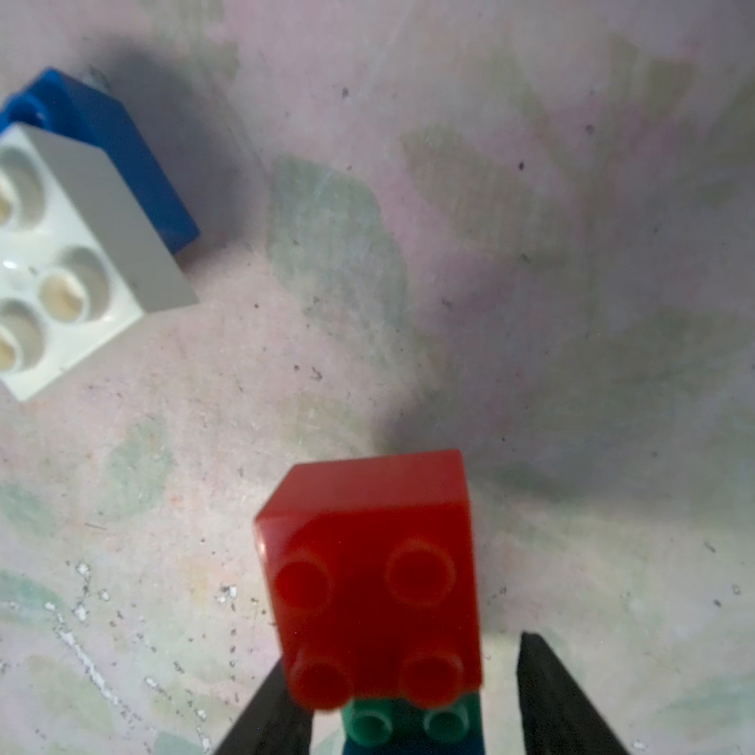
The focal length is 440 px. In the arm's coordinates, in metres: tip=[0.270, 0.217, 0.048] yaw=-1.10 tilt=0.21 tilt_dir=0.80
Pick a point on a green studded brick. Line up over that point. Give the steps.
Green studded brick: at (410, 724)
Going straight down, the gripper lands at: (415, 547)
Gap right in the image ≈ 0.001 m
Gap up in the image ≈ -0.013 m
Image right, in the arm's axes = (cos(yaw), sin(yaw)) = (cos(-1.10), sin(-1.10)) = (0.454, -0.891)
Image up, in the arm's axes = (-sin(yaw), cos(yaw)) = (0.891, 0.454)
Move = gap right × image right + gap up × image up = 0.001 × (0.454, -0.891) + (-0.013) × (0.891, 0.454) = (-0.011, -0.007) m
Target = tip + move = (0.270, 0.217) + (-0.011, -0.007) = (0.259, 0.210) m
Length of the move = √((-0.011)² + (-0.007)²) = 0.013 m
Lined up already (within 0.02 m)? 0.013 < 0.02, so yes
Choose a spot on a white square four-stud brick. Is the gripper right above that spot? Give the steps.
White square four-stud brick: at (25, 264)
Going straight down, the gripper lands at: (415, 547)
Gap right in the image ≈ -0.065 m
Gap up in the image ≈ 0.076 m
Image right, in the arm's axes = (cos(yaw), sin(yaw)) = (cos(-1.10), sin(-1.10)) = (0.454, -0.891)
Image up, in the arm's axes = (-sin(yaw), cos(yaw)) = (0.891, 0.454)
Move = gap right × image right + gap up × image up = -0.065 × (0.454, -0.891) + 0.076 × (0.891, 0.454) = (0.038, 0.092) m
Target = tip + move = (0.270, 0.217) + (0.038, 0.092) = (0.308, 0.309) m
Length of the move = √(0.038² + 0.092²) = 0.100 m
Lined up (within 0.02 m)? 0.100 ≥ 0.02, so no
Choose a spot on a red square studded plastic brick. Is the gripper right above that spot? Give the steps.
Red square studded plastic brick: at (369, 581)
Going straight down, the gripper lands at: (415, 547)
Gap right in the image ≈ -0.004 m
Gap up in the image ≈ 0.034 m (measured parallel to the ground, though from here the point appears below the landing spot)
Image right, in the arm's axes = (cos(yaw), sin(yaw)) = (cos(-1.10), sin(-1.10)) = (0.454, -0.891)
Image up, in the arm's axes = (-sin(yaw), cos(yaw)) = (0.891, 0.454)
Move = gap right × image right + gap up × image up = -0.004 × (0.454, -0.891) + 0.034 × (0.891, 0.454) = (0.028, 0.019) m
Target = tip + move = (0.270, 0.217) + (0.028, 0.019) = (0.298, 0.236) m
Length of the move = √(0.028² + 0.019²) = 0.034 m
Lined up (within 0.02 m)? 0.034 ≥ 0.02, so no
